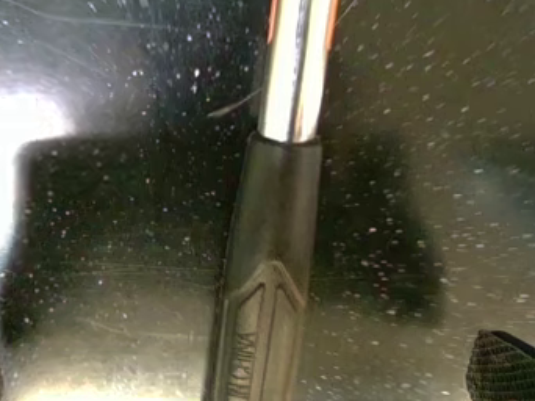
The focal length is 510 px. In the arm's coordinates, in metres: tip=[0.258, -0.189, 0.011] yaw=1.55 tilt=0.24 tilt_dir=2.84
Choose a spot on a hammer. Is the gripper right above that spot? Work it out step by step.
Hammer: at (266, 235)
Going straight down, the gripper lands at: (236, 340)
Gap right in the picture ≈ 0.004 m
Gap up in the picture ≈ 0.025 m
Picture right, in the arm's axes = (cos(yaw), sin(yaw)) = (cos(1.55), sin(1.55)) = (0.021, 1.000)
Picture up, in the arm's axes = (-sin(yaw), cos(yaw)) = (-1.000, 0.021)
Move = gap right · picture right + gap up · picture up = 0.004 · (0.021, 1.000) + 0.025 · (-1.000, 0.021) = (-0.025, 0.005) m
Goal = tip + move = (0.258, -0.189) + (-0.025, 0.005) = (0.233, -0.184) m
Distance to move = √((-0.025)² + 0.005²) = 0.025 m
Lined up (within 0.02 m)? 0.025 ≥ 0.02, so no
